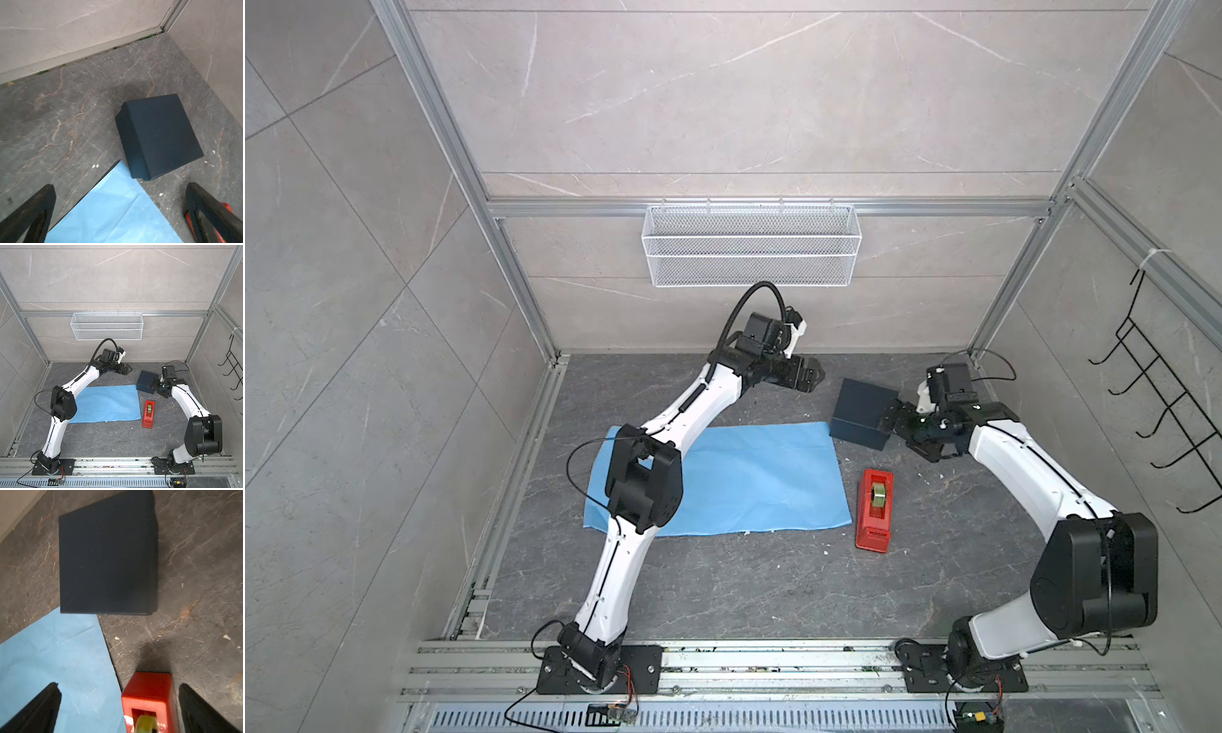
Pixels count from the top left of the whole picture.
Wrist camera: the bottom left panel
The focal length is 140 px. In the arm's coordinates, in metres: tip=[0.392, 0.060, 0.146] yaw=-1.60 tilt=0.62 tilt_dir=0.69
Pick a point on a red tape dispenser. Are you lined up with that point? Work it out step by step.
Red tape dispenser: pixel (149, 692)
Going straight down, the gripper lands at: (158, 644)
Error right in the picture ≈ 0.000 m
Error up in the picture ≈ -0.043 m
Picture right, in the arm's axes = (cos(yaw), sin(yaw)) = (cos(-1.60), sin(-1.60)) = (-0.029, -1.000)
Picture up, in the arm's axes = (-sin(yaw), cos(yaw)) = (1.000, -0.029)
Move = error right × picture right + error up × picture up = 0.000 × (-0.029, -1.000) + (-0.043) × (1.000, -0.029) = (-0.043, 0.001) m
Target = tip + move = (0.392, 0.060) + (-0.043, 0.001) = (0.349, 0.061) m
Length of the move = √((-0.043)² + 0.001²) = 0.043 m
Lined up (within 0.02 m)? 0.043 ≥ 0.02, so no
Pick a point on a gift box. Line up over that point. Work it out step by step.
Gift box: pixel (107, 552)
Going straight down, the gripper lands at: (158, 644)
Error right in the picture ≈ -0.045 m
Error up in the picture ≈ 0.116 m
Picture right, in the arm's axes = (cos(yaw), sin(yaw)) = (cos(-1.60), sin(-1.60)) = (-0.029, -1.000)
Picture up, in the arm's axes = (-sin(yaw), cos(yaw)) = (1.000, -0.029)
Move = error right × picture right + error up × picture up = -0.045 × (-0.029, -1.000) + 0.116 × (1.000, -0.029) = (0.117, 0.042) m
Target = tip + move = (0.392, 0.060) + (0.117, 0.042) = (0.509, 0.102) m
Length of the move = √(0.117² + 0.042²) = 0.124 m
Already lined up (within 0.02 m)? 0.124 ≥ 0.02, so no
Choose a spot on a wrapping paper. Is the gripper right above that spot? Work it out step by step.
Wrapping paper: pixel (42, 664)
Going straight down, the gripper lands at: (158, 644)
Error right in the picture ≈ -0.276 m
Error up in the picture ≈ -0.075 m
Picture right, in the arm's axes = (cos(yaw), sin(yaw)) = (cos(-1.60), sin(-1.60)) = (-0.029, -1.000)
Picture up, in the arm's axes = (-sin(yaw), cos(yaw)) = (1.000, -0.029)
Move = error right × picture right + error up × picture up = -0.276 × (-0.029, -1.000) + (-0.075) × (1.000, -0.029) = (-0.067, 0.278) m
Target = tip + move = (0.392, 0.060) + (-0.067, 0.278) = (0.325, 0.338) m
Length of the move = √((-0.067)² + 0.278²) = 0.286 m
Lined up (within 0.02 m)? 0.286 ≥ 0.02, so no
